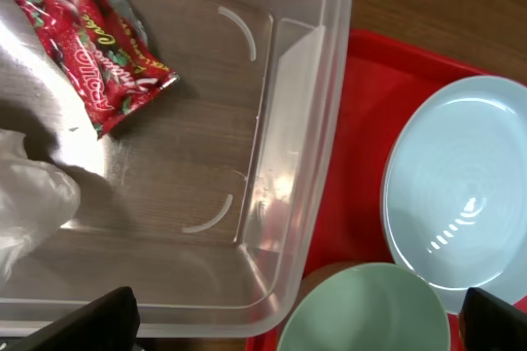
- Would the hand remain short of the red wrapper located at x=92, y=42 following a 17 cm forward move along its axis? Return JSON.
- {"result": false}
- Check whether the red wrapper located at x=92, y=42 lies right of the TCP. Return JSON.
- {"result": false}
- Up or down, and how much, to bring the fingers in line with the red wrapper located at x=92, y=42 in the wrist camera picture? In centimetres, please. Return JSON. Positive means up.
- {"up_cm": 6.4}
